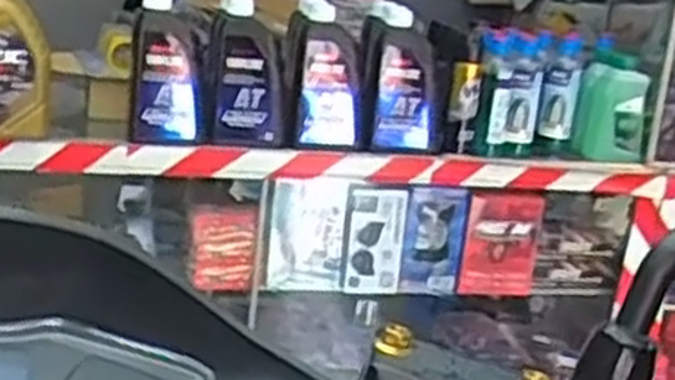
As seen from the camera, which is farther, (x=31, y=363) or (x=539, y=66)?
(x=539, y=66)

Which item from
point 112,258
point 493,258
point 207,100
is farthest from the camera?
point 493,258

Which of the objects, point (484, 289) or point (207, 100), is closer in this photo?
point (207, 100)

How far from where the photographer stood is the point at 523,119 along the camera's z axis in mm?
1704

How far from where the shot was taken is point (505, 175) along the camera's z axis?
1714mm

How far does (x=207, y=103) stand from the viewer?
5.156 ft

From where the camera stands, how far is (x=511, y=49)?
66.53 inches

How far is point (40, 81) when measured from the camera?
1507 mm

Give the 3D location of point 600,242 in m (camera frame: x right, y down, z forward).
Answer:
(0.449, 0.090, 1.822)

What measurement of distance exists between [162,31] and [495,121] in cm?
54.4

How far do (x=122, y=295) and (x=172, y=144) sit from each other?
1094mm

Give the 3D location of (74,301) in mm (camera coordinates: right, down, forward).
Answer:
(-130, 55, 511)

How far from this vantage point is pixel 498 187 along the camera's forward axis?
5.629 feet

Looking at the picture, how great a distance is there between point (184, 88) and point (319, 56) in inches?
8.17

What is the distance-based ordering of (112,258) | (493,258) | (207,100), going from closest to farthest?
1. (112,258)
2. (207,100)
3. (493,258)

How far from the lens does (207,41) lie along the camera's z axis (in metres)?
1.595

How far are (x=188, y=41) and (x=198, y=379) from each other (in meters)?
1.069

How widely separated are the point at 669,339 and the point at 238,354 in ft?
5.112

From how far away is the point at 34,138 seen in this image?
1.545 m

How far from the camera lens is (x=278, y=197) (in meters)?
1.651

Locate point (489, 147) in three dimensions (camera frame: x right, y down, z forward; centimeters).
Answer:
(24.2, -6.8, 169.3)

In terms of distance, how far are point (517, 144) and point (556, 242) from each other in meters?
0.208

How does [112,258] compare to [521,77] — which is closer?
[112,258]
